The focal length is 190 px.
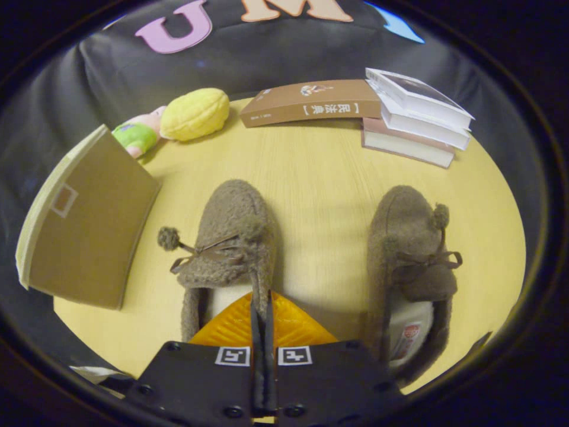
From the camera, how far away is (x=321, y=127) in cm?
33.2

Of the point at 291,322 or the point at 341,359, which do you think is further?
the point at 291,322

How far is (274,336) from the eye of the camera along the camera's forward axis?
8.4 cm

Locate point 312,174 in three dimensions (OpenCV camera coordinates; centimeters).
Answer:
(4.2, -6.5, 27.8)

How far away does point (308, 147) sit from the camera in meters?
0.308

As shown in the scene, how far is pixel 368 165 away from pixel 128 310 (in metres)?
0.467

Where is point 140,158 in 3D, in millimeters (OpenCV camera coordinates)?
(-382, -178, 402)

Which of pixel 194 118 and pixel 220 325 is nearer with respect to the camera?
pixel 220 325

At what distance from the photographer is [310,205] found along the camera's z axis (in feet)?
0.827

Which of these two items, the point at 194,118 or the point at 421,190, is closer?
the point at 421,190

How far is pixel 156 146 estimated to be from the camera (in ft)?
1.359

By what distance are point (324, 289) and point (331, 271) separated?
0.024 meters

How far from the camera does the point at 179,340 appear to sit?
17.4 centimetres

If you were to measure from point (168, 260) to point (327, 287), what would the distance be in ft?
0.726

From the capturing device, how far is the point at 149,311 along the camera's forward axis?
0.652 ft

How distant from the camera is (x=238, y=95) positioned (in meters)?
0.568

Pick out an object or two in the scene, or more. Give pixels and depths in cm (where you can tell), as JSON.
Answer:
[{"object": "yellow plush toy", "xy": [194, 113], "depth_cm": 30.9}, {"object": "pale wooden table", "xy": [320, 177], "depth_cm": 27.3}, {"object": "brown storage box", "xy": [85, 222]}, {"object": "brown book", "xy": [310, 102], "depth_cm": 29.2}]

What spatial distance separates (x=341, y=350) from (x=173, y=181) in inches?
15.01
